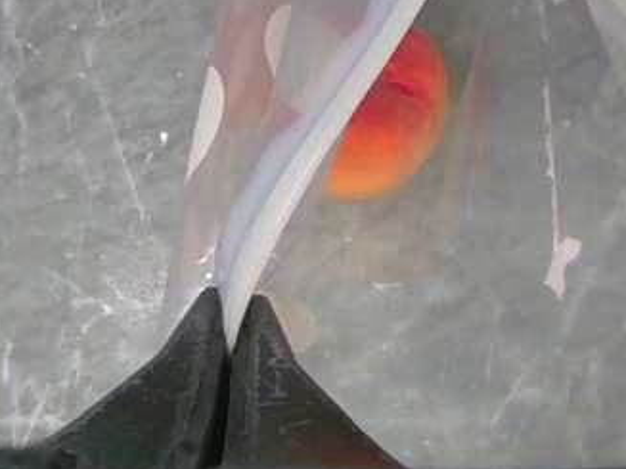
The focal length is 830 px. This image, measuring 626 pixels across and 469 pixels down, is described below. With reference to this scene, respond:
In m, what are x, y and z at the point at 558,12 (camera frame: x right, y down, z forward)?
(0.115, -0.105, 0.390)

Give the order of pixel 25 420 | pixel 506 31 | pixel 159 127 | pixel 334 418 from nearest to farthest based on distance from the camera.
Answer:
pixel 334 418, pixel 506 31, pixel 159 127, pixel 25 420

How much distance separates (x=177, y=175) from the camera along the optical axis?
43.3 cm

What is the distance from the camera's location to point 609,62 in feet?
1.300

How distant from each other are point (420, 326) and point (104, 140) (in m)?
0.195

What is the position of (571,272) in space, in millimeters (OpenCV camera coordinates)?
(132, 19, 430)

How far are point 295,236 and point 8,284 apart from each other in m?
0.168

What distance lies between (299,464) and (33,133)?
0.393 m

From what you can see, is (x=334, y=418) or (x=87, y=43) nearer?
(x=334, y=418)

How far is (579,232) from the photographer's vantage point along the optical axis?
1.387 ft

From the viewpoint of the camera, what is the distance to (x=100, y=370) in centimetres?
47.5

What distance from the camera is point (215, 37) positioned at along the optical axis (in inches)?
16.07

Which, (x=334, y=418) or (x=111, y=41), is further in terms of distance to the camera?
(x=111, y=41)

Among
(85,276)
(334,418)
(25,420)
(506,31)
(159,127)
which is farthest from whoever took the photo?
(25,420)

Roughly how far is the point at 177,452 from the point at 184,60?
356 mm

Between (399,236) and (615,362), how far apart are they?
133mm

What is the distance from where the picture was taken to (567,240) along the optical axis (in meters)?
0.425

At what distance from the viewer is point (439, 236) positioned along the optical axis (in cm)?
43.0

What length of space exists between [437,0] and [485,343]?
0.180 metres

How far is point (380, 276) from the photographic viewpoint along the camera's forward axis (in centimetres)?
44.0

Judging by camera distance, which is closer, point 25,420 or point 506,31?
point 506,31

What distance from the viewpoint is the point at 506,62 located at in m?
0.400

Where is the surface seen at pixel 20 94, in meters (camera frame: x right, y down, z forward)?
(-0.155, -0.074, 0.427)
